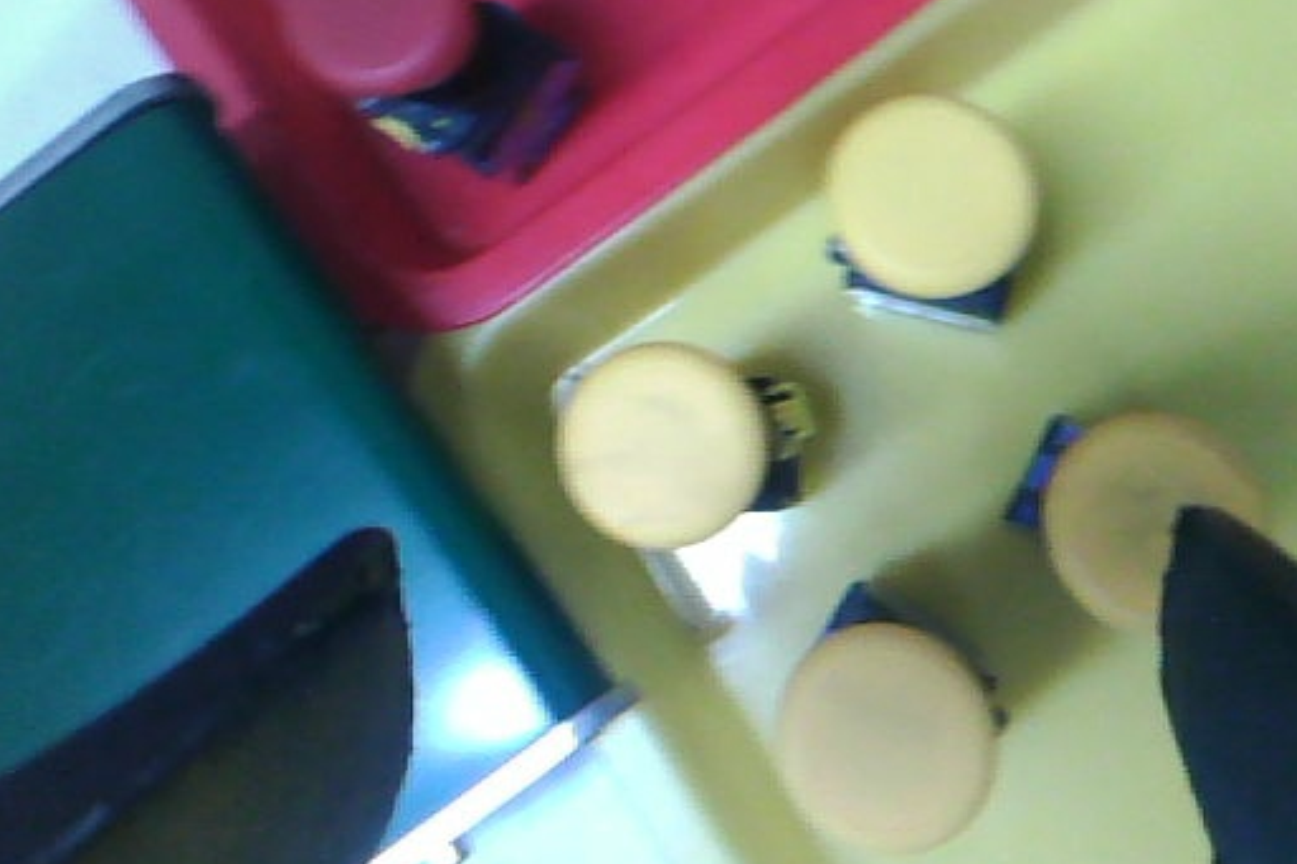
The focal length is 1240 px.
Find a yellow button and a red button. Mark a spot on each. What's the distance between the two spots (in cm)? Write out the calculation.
Yellow button: pixel (928, 183), depth ≈ 22.7 cm
Red button: pixel (376, 6), depth ≈ 24.3 cm
Offset in the image plane ≈ 11.1 cm
Depth offset = 24.3 − 22.7 = 1.6 cm
Straight-line distance = √(offset in the image plane² + depth offset²) = √(11.1² + 1.6²) = 11.2 cm
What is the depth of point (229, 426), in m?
0.24
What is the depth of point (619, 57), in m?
0.32
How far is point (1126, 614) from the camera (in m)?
0.21
